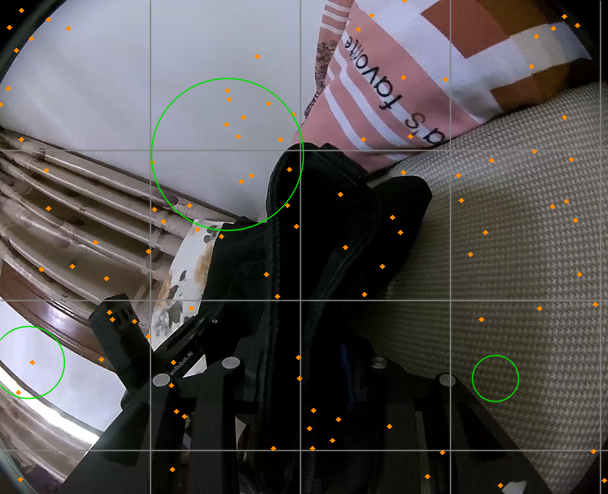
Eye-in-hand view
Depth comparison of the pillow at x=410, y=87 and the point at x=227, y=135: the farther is the point at x=227, y=135.
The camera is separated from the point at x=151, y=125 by 0.54 m.
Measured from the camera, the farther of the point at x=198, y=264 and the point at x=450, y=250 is the point at x=198, y=264.
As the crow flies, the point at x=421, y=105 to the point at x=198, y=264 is 0.74 m.
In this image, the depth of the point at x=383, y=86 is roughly 0.14 m.
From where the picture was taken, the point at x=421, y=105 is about 0.14 m away.
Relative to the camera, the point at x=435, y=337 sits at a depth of 0.12 m.
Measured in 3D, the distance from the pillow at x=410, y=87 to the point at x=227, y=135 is 0.56 m.
